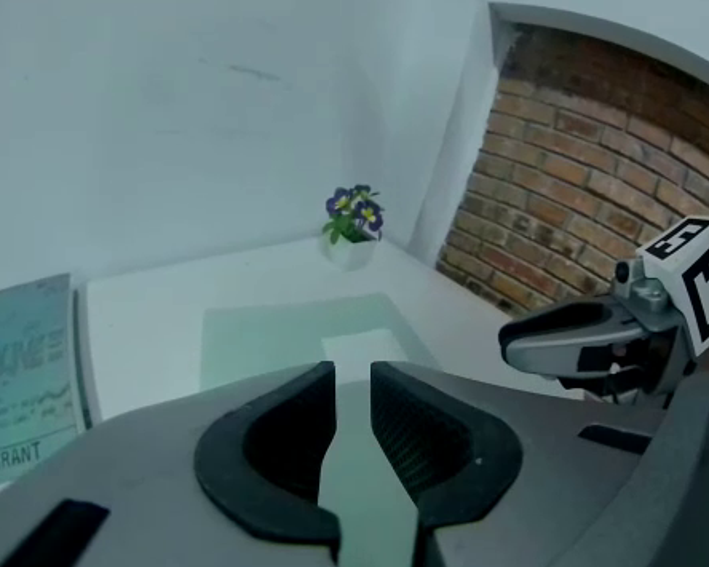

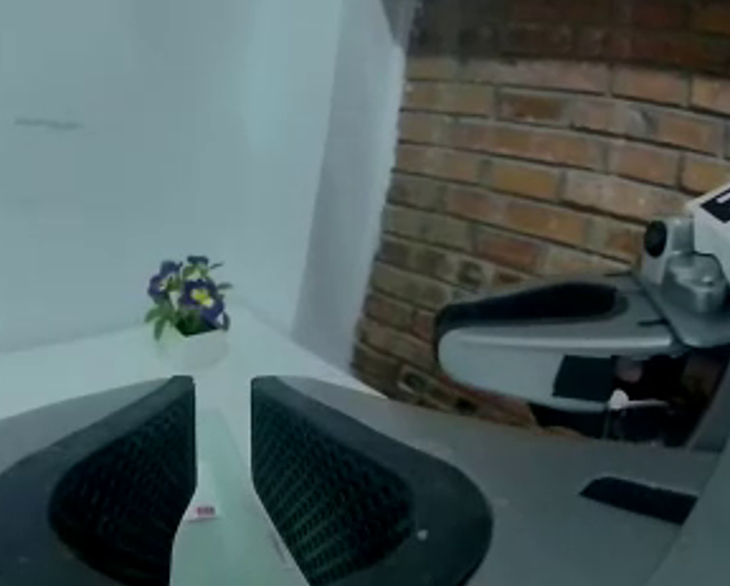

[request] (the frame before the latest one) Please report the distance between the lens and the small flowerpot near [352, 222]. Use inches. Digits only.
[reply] 14.9
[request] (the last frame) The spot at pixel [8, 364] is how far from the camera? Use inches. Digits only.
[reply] 13.5
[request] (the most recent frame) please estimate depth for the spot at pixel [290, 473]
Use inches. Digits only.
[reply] 3.9
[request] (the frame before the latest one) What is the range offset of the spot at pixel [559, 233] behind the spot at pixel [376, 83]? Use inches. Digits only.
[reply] 3.8
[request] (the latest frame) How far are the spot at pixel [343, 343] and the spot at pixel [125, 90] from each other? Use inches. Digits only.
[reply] 25.7
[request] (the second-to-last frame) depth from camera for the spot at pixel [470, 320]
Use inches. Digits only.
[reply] 16.8
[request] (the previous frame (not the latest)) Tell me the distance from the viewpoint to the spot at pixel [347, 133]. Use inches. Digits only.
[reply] 17.3
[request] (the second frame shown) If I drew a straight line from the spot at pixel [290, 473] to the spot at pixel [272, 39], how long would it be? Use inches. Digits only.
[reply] 26.2
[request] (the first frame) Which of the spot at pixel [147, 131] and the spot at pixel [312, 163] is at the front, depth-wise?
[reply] spot at pixel [147, 131]
